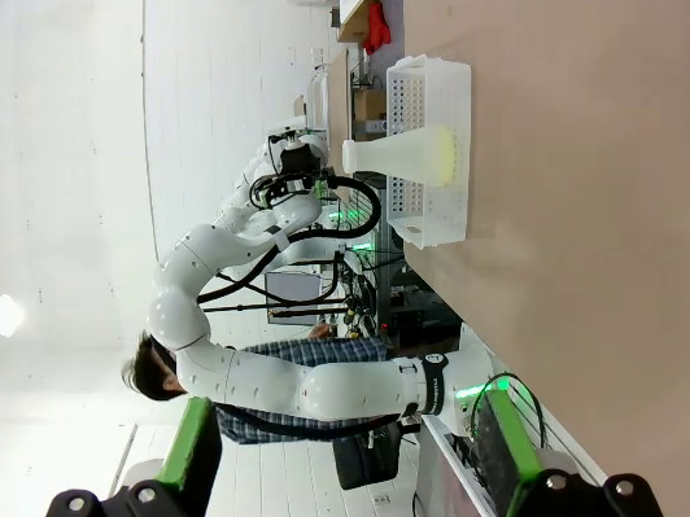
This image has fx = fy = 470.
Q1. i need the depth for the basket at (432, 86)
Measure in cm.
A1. Roughly 61.4 centimetres from the viewpoint.

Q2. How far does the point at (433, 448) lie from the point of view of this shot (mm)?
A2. That's 1098 millimetres.

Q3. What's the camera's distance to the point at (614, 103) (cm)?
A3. 35.8 centimetres or so.

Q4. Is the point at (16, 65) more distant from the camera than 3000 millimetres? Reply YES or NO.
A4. YES

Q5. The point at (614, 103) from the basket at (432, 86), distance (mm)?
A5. roughly 299 millimetres

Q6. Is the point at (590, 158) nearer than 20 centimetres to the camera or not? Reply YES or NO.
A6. NO

